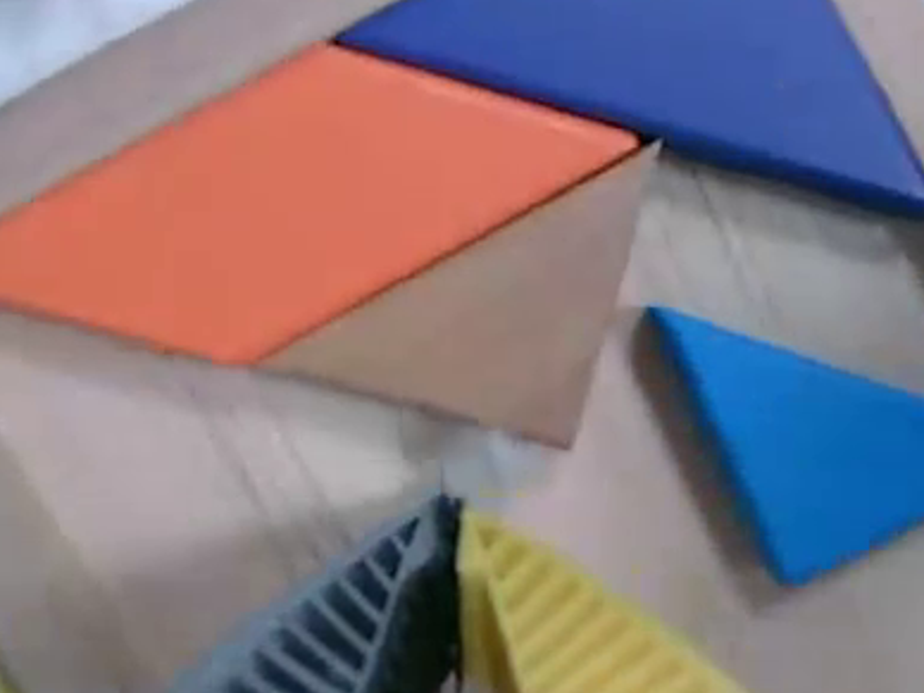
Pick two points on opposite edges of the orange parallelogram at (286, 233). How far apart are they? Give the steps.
True size ≈ 2.6 cm
Edges: (216, 103), (332, 318)
Apparent size = √((332 − 216)² + (318 − 103)²) = 244 px
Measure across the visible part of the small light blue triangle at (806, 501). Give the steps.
True size ≈ 2.4 cm
Edges: (779, 580), (851, 373)
Apparent size = √((851 − 779)² + (580 − 373)²) = 219 px
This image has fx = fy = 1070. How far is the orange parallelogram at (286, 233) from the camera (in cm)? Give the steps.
Distance from the camera = focal length × true size / apparent size = 1070 × 2.6 / 244 = 11.4 cm
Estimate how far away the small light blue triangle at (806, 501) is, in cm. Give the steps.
Distance from the camera = focal length × true size / apparent size = 1070 × 2.4 / 219 = 11.7 cm
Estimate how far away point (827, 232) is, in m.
0.13
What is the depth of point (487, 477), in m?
0.12
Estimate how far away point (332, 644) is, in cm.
10.3
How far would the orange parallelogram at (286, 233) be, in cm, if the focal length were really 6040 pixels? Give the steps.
Distance from the camera = focal length × true size / apparent size = 6040 × 2.6 / 244 = 64.4 cm
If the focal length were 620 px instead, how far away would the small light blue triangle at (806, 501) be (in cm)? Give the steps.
Distance from the camera = focal length × true size / apparent size = 620 × 2.4 / 219 = 6.8 cm
